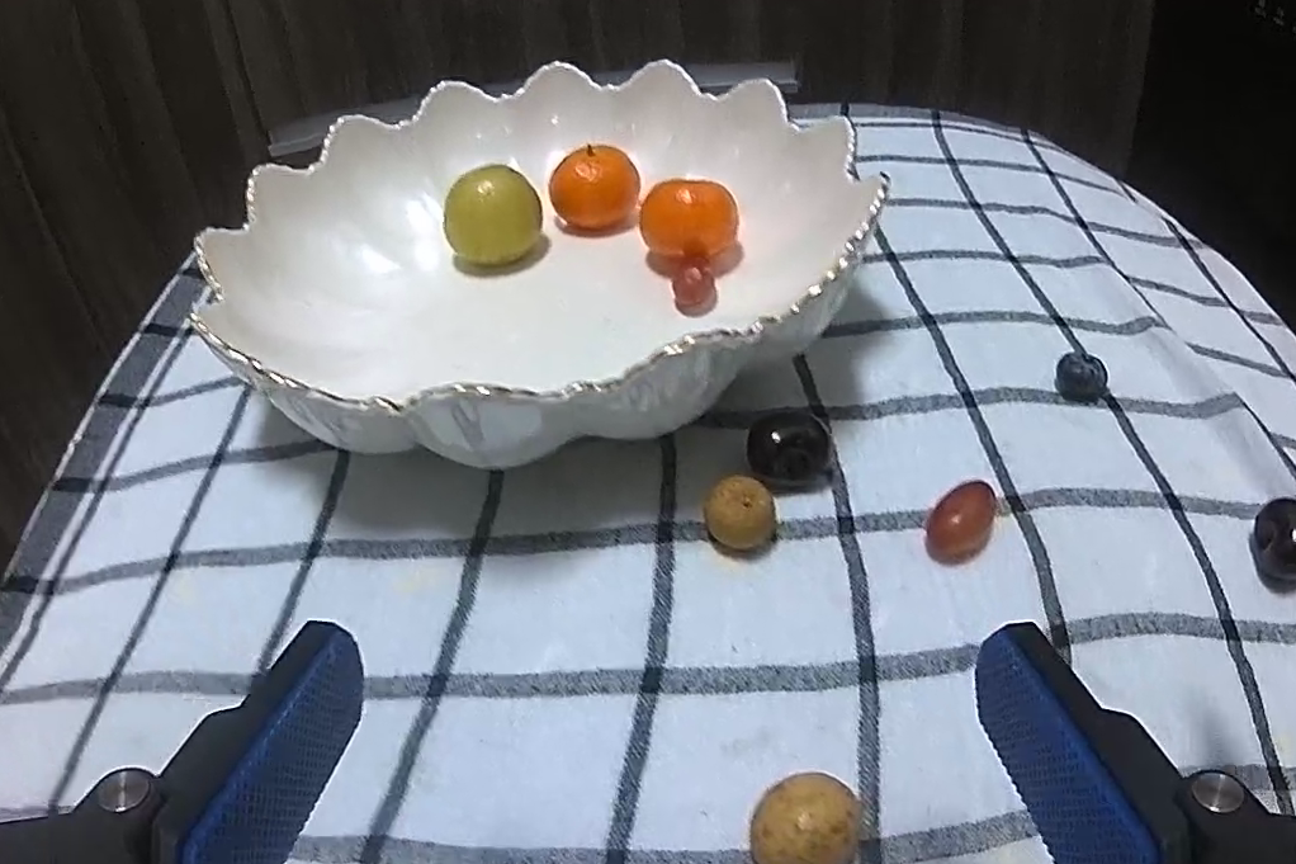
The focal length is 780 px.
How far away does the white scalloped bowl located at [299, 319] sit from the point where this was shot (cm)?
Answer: 31.5 centimeters
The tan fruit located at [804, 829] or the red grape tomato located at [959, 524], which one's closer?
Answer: the tan fruit
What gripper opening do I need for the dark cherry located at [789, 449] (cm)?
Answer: 2.9 centimeters
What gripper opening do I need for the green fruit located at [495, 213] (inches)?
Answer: 1.9 inches
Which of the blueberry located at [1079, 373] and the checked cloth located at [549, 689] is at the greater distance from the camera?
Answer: the blueberry
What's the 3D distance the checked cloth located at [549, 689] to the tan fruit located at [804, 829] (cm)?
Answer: 8.5 centimeters
